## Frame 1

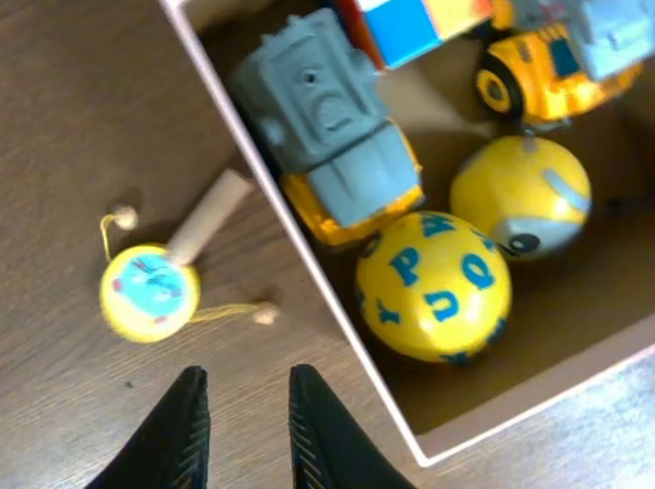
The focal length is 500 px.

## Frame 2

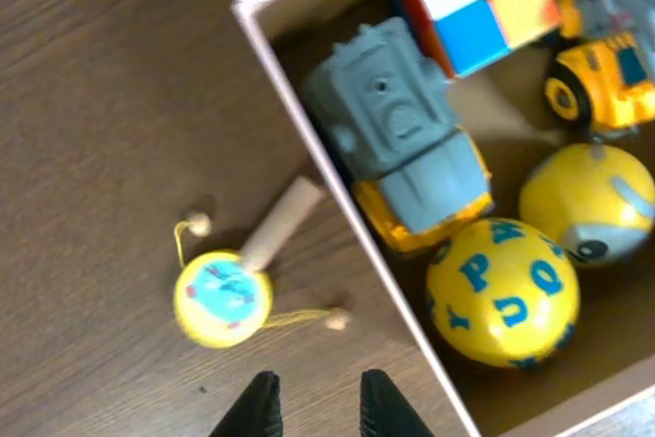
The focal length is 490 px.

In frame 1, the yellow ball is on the right.
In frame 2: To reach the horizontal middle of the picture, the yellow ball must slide left.
